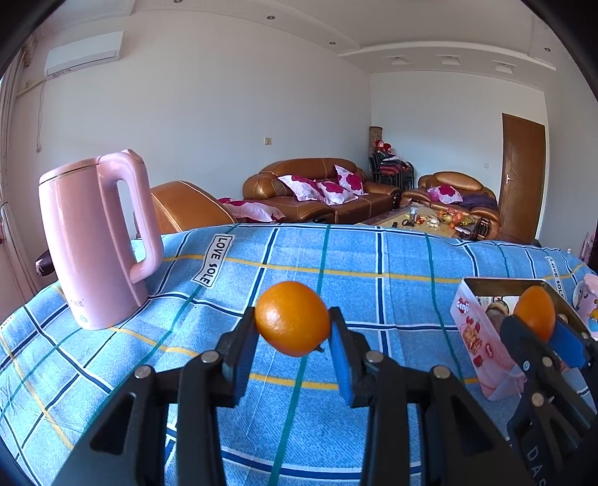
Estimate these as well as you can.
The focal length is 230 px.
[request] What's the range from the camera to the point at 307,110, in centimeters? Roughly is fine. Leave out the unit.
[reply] 270
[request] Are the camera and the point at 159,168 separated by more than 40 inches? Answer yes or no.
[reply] yes
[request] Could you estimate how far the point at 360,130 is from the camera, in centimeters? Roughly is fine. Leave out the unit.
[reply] 359
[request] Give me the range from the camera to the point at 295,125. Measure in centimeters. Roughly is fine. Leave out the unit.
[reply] 265
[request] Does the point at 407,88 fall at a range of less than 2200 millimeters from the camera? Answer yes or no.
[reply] no
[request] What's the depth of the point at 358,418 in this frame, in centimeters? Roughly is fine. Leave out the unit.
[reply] 14
